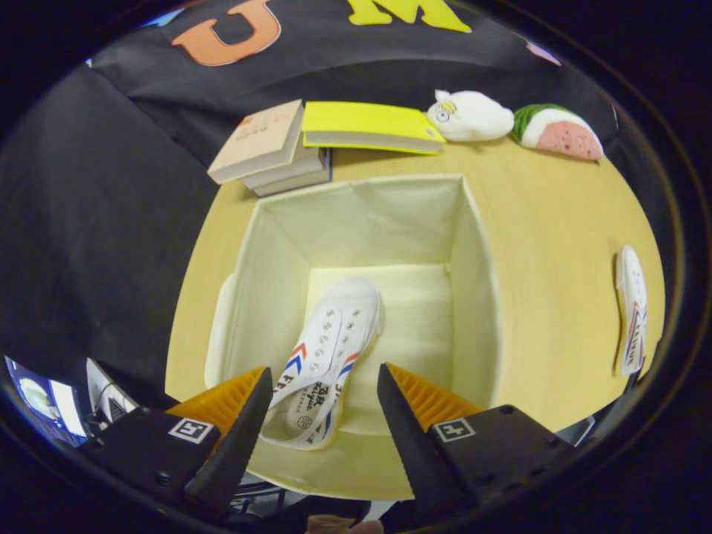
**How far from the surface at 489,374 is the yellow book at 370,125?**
44.5 centimeters.

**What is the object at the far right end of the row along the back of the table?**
It is a soft-looking watermelon slice with a green rind and pink flesh.

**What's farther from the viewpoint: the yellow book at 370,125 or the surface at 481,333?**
The yellow book at 370,125.

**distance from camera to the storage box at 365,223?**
24.4 centimeters.

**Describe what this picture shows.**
A gripper with two orange-padded fingers reaches over a pale open box holding a white sneaker, on a wooden table with another white shoe, some books and plush-looking items around it.

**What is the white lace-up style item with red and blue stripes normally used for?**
Wearing on the foot

